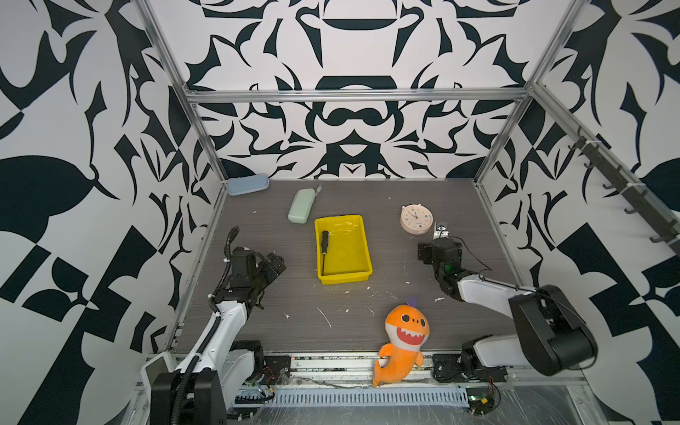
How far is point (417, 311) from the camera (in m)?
0.793
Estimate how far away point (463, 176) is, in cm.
126.0
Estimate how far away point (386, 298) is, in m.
0.892
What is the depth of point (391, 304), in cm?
88.1
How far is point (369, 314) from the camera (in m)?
0.860
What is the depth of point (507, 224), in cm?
108.2
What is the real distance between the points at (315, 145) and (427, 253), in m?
0.630
